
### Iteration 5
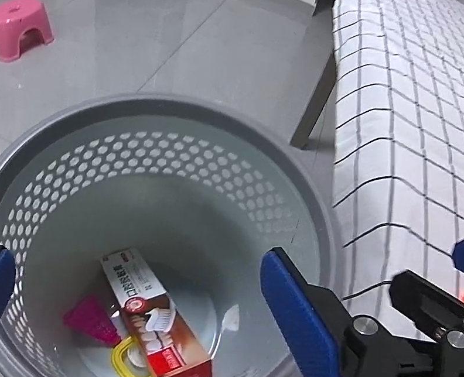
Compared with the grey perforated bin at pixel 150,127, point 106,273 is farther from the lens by 94 mm.
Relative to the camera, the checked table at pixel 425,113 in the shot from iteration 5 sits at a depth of 355 mm.

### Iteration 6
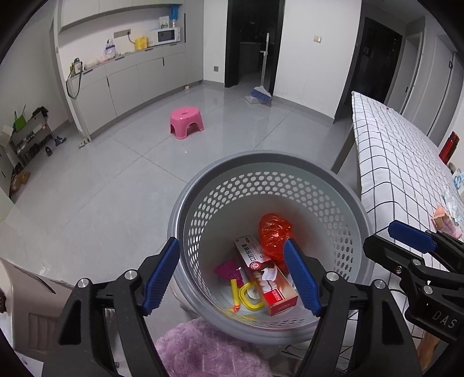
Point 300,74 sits 1768 mm from the camera.

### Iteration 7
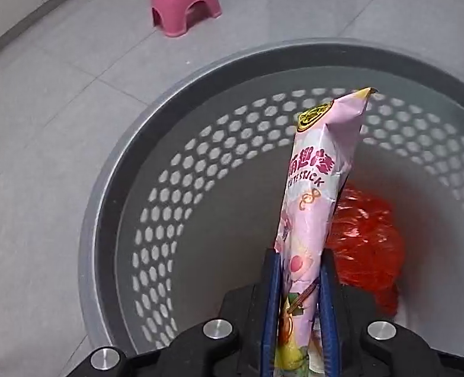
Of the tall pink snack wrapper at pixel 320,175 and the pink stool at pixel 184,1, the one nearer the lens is the tall pink snack wrapper.
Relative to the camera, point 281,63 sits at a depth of 232 mm.
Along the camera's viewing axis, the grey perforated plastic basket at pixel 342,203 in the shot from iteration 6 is 235 mm out.
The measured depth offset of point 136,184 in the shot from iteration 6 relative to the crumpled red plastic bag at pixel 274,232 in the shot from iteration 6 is 837 mm.

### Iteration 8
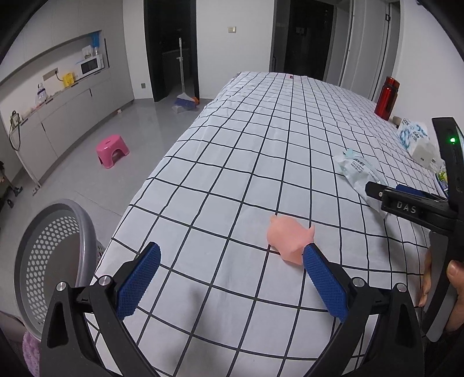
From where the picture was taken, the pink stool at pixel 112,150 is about 1299 mm away.
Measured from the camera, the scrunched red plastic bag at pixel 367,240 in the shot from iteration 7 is 265 mm away.
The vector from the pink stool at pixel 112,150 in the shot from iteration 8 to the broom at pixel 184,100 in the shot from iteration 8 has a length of 1082 mm.
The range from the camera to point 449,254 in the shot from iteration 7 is 251 mm.
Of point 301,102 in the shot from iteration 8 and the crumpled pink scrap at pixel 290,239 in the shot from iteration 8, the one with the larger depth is point 301,102 in the shot from iteration 8.
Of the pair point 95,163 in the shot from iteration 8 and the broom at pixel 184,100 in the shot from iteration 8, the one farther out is the broom at pixel 184,100 in the shot from iteration 8.
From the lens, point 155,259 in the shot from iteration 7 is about 228 mm away.
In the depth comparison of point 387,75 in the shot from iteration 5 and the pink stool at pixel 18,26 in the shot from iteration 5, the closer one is point 387,75 in the shot from iteration 5.
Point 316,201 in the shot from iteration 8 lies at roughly 194 mm from the camera.
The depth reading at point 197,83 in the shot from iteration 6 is 2521 mm.
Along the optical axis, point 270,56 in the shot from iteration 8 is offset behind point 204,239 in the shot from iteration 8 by 1362 mm.
